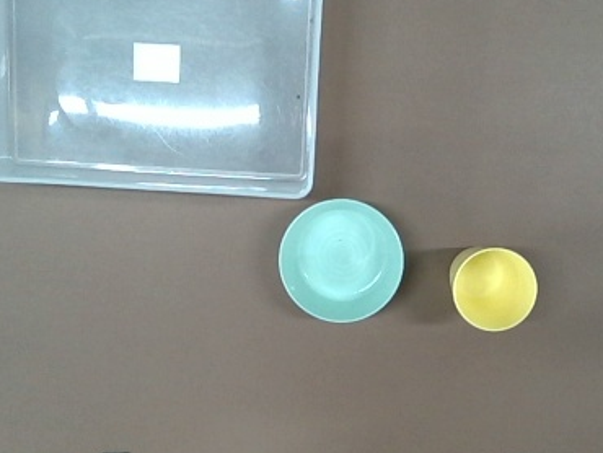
How far does the yellow cup @ (491, 277) sit from the mint-green bowl @ (339, 248)? Answer in a sentence.
Answer:
It's about 15.7cm.
What's the actual width across the mint-green bowl @ (339, 248)? Answer in a sentence.
Answer:
My estimate is 12.2cm.
